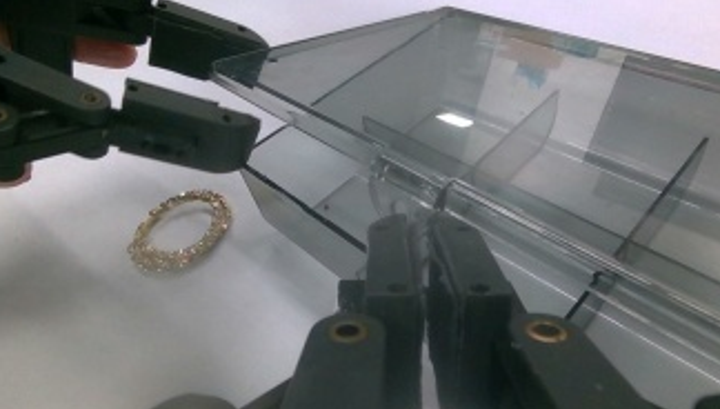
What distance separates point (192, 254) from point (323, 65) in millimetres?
97

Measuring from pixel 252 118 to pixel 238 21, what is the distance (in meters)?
0.263

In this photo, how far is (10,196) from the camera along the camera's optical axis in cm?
27.4

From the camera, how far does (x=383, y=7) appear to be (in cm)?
35.1

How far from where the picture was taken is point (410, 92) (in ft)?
0.709

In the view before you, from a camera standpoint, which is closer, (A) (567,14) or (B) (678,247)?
(B) (678,247)

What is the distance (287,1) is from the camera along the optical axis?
15.40 inches

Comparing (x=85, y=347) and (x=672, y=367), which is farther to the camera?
(x=85, y=347)

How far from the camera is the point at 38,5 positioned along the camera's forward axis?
0.548 ft

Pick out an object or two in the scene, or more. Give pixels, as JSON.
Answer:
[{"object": "sparkly ring", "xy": [181, 230]}]

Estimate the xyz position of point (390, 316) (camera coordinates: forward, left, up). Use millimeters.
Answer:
(72, -5, -17)

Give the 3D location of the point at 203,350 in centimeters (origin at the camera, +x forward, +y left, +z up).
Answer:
(17.7, 5.7, -5.4)

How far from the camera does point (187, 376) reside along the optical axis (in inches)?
6.72

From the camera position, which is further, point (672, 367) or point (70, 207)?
point (70, 207)

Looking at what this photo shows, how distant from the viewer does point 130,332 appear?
0.622ft

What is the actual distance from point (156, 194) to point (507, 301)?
0.717 feet

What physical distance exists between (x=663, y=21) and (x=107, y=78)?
363mm

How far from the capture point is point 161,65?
0.606 ft
